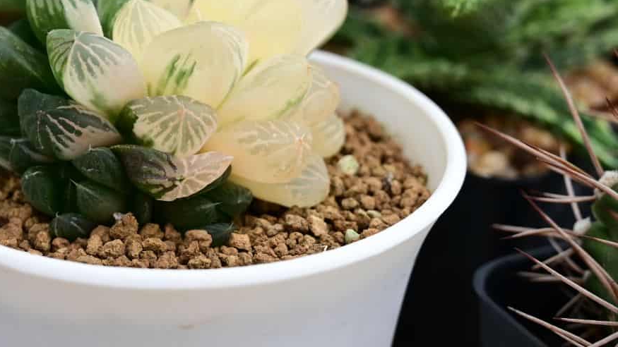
**the cream colored leaf near (195, 62) how wide
(Unit: millimeters) No need to be exact. Return JSON.**
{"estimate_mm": 12}

**How wide is the dark green plant leaf near (63, 125) from the gripper's point of view, in millimeters? No need to be exact. Return JSON.**
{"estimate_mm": 9}

**If you measured straight from the dark green plant leaf near (63, 125) to the green succulent leaf near (170, 171) with a ruler, what would you get, in millimeters? No need to be exact. Return JSON.**
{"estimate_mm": 17}

